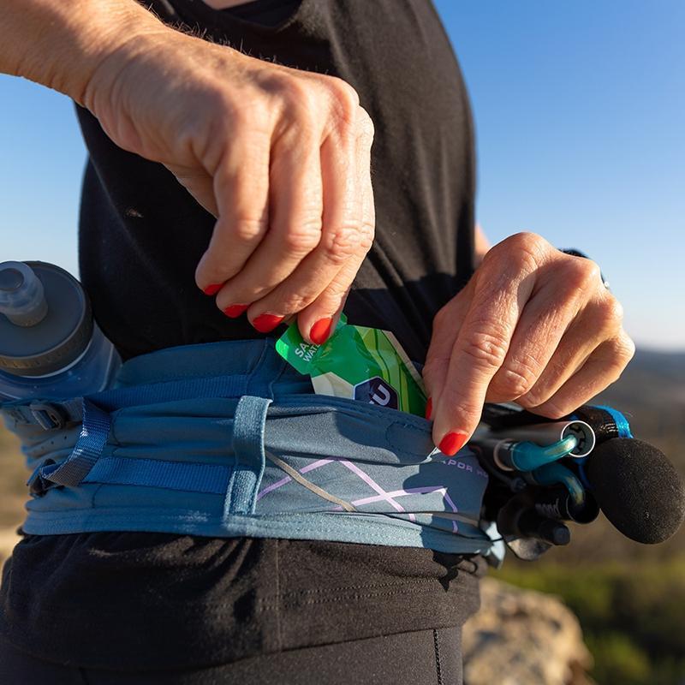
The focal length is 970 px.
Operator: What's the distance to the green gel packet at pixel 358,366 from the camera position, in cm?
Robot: Roughly 49 cm.
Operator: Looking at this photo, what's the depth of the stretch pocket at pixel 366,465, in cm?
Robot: The stretch pocket at pixel 366,465 sits about 47 cm away.
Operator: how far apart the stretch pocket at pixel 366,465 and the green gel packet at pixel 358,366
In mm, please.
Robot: Estimated: 51 mm.
